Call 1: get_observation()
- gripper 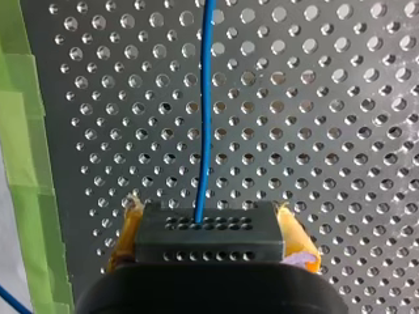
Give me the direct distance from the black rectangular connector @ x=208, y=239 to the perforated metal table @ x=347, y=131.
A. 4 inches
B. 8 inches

B

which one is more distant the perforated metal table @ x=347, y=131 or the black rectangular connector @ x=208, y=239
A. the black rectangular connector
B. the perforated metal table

B

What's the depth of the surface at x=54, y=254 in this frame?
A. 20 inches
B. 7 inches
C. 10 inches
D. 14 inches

D

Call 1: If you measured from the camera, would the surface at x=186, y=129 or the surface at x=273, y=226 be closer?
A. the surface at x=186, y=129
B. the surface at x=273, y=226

B

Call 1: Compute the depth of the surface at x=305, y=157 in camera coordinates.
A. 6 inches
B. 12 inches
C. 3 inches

B

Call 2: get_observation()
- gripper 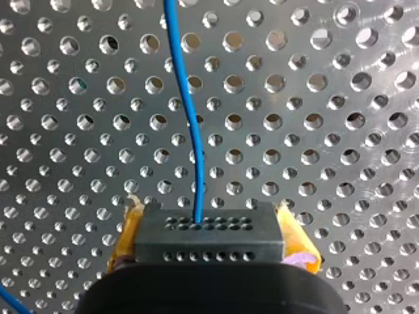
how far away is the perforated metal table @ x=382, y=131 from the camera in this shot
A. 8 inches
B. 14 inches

A

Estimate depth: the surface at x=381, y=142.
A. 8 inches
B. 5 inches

A

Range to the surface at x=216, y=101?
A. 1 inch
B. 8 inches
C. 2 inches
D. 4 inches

B

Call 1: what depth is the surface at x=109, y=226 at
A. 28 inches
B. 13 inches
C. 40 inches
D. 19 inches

B

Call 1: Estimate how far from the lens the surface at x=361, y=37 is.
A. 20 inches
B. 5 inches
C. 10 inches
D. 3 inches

C

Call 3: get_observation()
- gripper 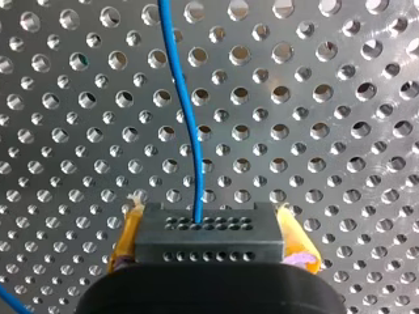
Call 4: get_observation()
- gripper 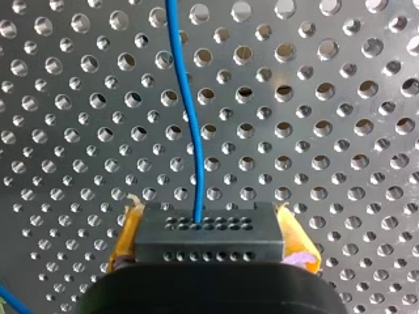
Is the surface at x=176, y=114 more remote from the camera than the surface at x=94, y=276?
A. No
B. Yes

A

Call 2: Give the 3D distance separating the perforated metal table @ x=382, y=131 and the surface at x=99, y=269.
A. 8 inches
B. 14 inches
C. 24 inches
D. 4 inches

A

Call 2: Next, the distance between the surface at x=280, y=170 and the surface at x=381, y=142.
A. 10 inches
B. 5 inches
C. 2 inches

C

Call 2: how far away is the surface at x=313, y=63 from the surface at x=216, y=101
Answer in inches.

2 inches

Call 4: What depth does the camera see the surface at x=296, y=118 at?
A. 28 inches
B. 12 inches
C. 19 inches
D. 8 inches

D

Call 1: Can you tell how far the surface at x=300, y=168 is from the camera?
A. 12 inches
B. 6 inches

A

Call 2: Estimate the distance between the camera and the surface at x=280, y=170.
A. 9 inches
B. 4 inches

A

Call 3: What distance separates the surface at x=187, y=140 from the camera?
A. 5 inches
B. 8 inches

B

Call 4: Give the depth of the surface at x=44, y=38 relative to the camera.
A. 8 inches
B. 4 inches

A

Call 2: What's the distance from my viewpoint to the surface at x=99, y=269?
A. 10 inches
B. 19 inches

A

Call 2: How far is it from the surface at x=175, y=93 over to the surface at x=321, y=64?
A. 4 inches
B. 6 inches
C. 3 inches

C

